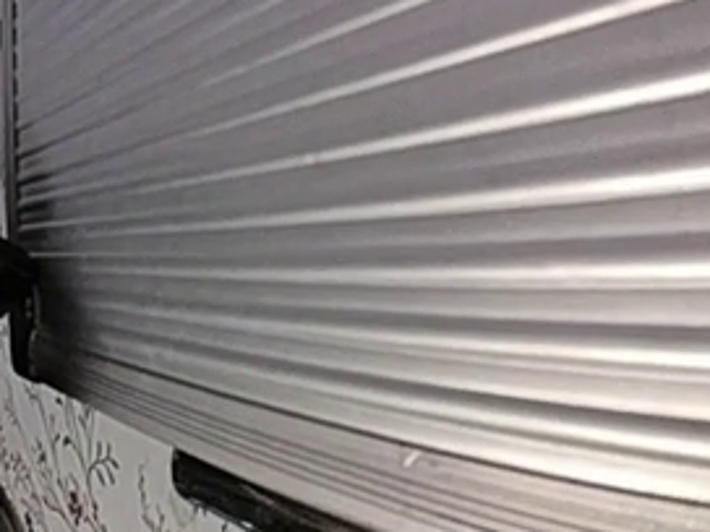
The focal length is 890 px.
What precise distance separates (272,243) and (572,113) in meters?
0.037

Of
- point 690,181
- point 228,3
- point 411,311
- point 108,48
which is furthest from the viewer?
point 108,48

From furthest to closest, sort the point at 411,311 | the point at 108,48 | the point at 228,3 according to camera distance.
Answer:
1. the point at 108,48
2. the point at 228,3
3. the point at 411,311

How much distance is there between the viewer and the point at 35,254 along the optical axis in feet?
0.479

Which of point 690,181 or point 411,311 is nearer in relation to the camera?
point 690,181

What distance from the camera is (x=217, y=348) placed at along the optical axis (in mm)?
91

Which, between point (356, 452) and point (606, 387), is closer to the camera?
point (606, 387)

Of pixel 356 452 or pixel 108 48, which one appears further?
pixel 108 48

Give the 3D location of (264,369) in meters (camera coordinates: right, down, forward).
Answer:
(-0.008, 0.010, 0.084)

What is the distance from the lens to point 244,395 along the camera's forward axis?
0.087m

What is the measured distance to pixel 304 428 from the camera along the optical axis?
79mm

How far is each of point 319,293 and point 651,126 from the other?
3.6 cm

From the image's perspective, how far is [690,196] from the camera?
4.5 centimetres

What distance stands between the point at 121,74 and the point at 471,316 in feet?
0.227

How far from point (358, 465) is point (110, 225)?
0.192ft

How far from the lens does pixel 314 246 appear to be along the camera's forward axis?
7.6 cm

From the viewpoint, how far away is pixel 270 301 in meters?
0.082

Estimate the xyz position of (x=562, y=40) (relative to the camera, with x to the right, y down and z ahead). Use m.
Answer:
(0.013, -0.013, 0.052)

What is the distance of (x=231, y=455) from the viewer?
91 millimetres

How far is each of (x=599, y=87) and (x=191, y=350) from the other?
0.195 ft

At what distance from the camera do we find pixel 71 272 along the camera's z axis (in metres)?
0.130

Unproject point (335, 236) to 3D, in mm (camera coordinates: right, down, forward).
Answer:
(-2, -2, 73)
